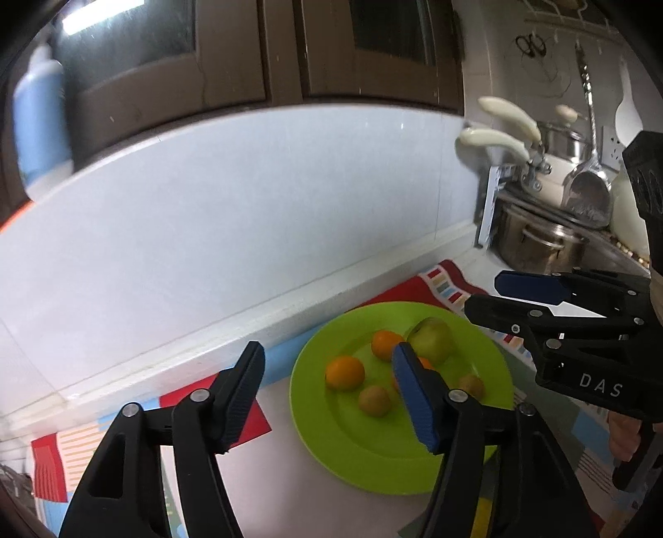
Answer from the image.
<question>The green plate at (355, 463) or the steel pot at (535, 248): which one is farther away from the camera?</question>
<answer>The steel pot.</answer>
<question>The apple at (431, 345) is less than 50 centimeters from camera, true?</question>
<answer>Yes.</answer>
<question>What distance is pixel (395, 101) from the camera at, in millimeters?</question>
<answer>Roughly 300 millimeters.</answer>
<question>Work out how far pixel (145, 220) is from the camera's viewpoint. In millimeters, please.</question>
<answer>Roughly 163 millimeters.</answer>
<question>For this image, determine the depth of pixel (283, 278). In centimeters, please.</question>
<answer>Roughly 26.6 centimeters.</answer>
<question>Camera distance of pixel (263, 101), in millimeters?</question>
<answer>Roughly 222 millimeters.</answer>
